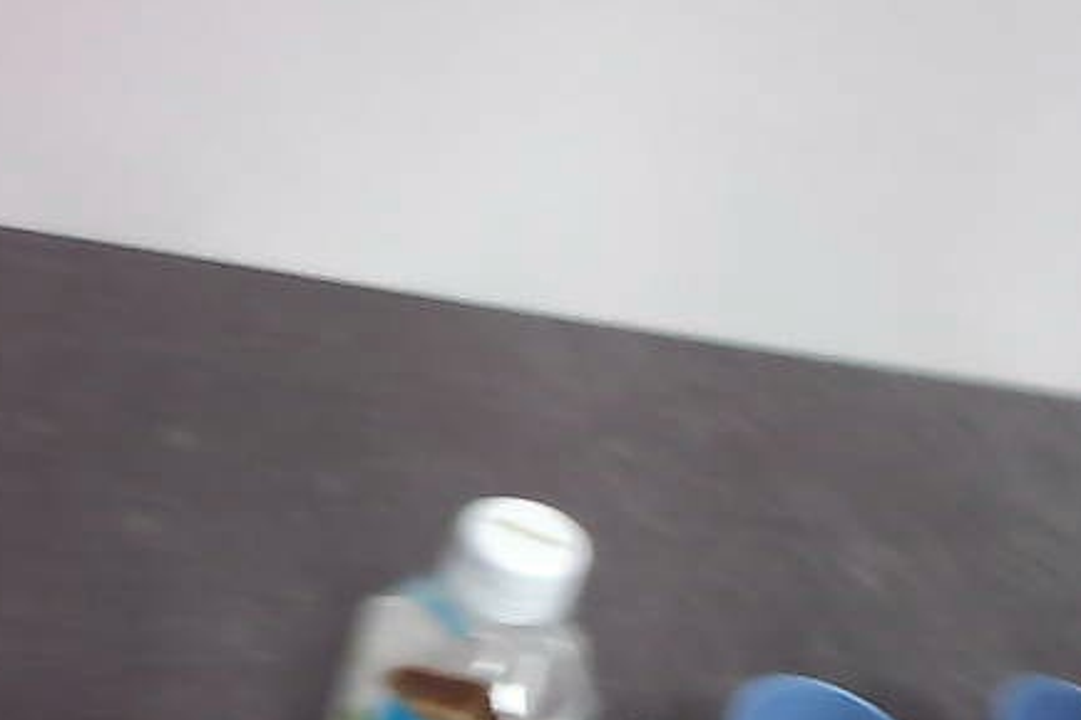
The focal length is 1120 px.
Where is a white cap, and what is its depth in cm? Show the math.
Location: (518, 554)
Edges: (451, 539), (583, 585)
Apparent span = √((583 − 451)² + (585 − 539)²) = 140 px
Real span ≈ 3.5 cm
Distance from the camera = focal length × real span / apparent span = 1120 × 3.5 / 140 = 28.0 cm
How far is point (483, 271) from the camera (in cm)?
80.9
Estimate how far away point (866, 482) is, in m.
0.808
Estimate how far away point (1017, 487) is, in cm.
88.2
